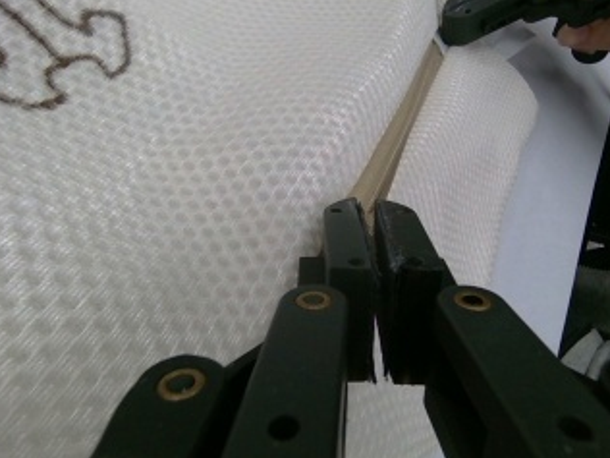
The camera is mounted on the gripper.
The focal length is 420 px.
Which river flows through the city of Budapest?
The Danube flows through Budapest.

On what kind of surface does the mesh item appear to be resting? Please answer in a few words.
A plain, pale, flat surface

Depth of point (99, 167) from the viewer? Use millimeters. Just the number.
104

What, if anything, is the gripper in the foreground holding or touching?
The gripper appears to be grasping the near end of a tan, zipper-like strip on white mesh fabric.

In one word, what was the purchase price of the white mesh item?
Unknown

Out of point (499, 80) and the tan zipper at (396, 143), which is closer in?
tan zipper at (396, 143)

